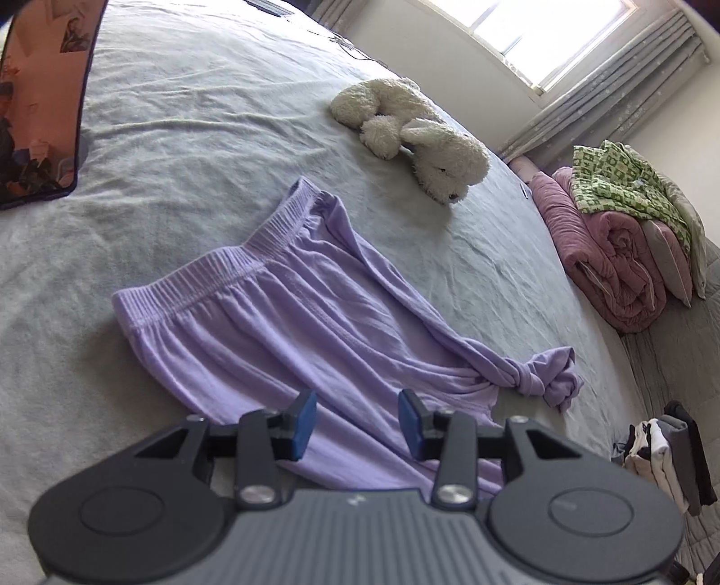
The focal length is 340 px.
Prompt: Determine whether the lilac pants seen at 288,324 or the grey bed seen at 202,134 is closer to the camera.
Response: The lilac pants.

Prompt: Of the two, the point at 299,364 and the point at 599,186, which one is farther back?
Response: The point at 599,186 is deeper.

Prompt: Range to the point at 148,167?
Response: It's about 208 mm away.

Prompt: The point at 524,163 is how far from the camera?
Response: The depth is 1863 mm.

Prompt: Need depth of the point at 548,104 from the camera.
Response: I'd say 1729 mm.

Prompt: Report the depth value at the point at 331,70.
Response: Its depth is about 654 mm.

